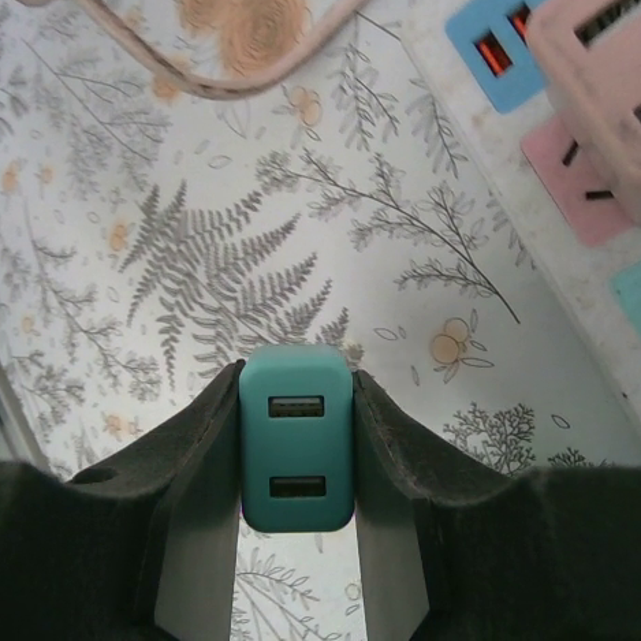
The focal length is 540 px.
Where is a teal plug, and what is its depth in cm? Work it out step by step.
Pixel: (294, 387)
Edges: (241, 440), (351, 438)
Apparent size = √((351 − 241)² + (440 − 438)²) = 110 px
Actual size ≈ 2.4 cm
Depth = focal length × actual size / apparent size = 540 × 2.4 / 110 = 11.8 cm
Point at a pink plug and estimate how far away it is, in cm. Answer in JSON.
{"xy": [637, 59], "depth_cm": 8.6}
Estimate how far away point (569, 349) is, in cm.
16.0
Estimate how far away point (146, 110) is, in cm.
26.5
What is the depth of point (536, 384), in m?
0.17
